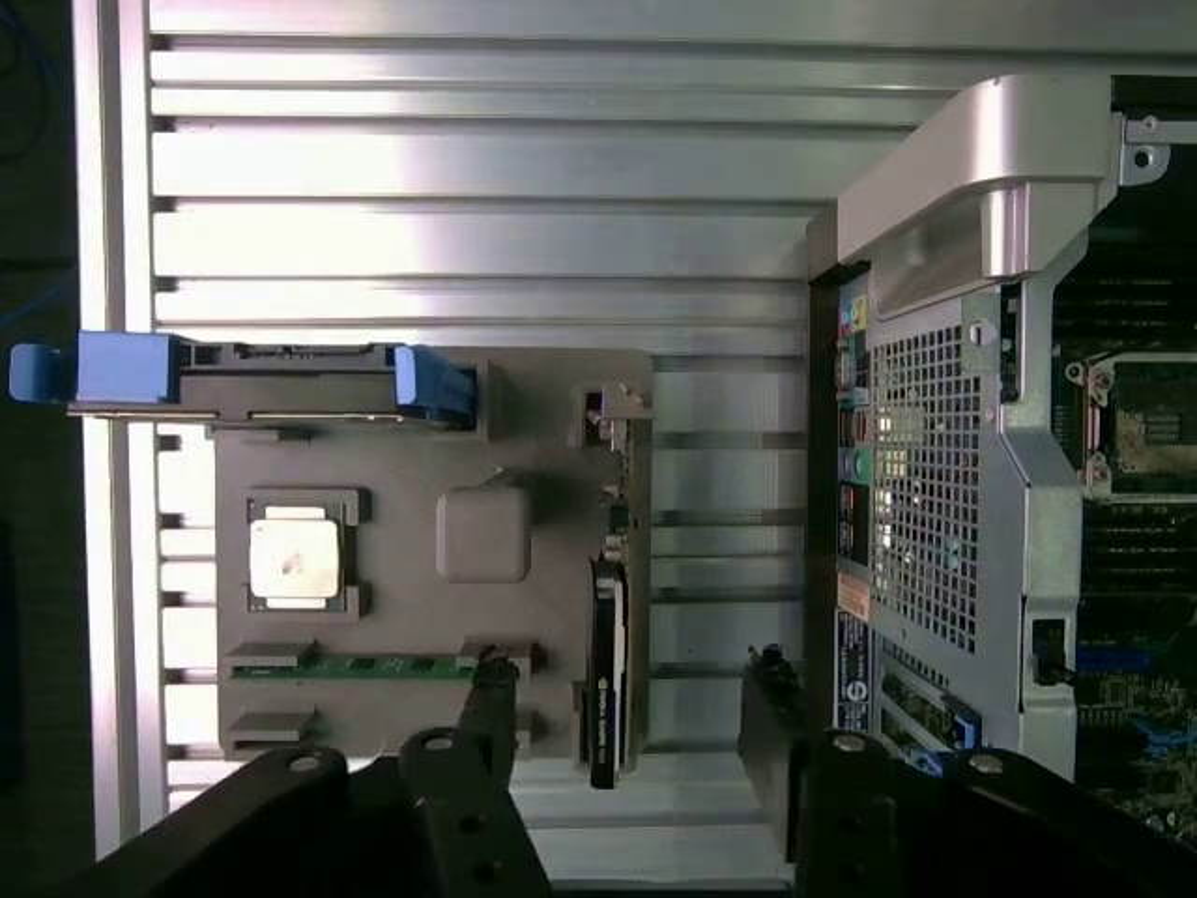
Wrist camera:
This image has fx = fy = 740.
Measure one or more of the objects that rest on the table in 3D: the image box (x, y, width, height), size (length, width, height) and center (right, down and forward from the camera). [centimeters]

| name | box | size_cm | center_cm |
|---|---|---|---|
| silver computer case | [812, 75, 333, 701] | [24.5, 4.9, 16.6] | [13.3, 1.4, 29.6] |

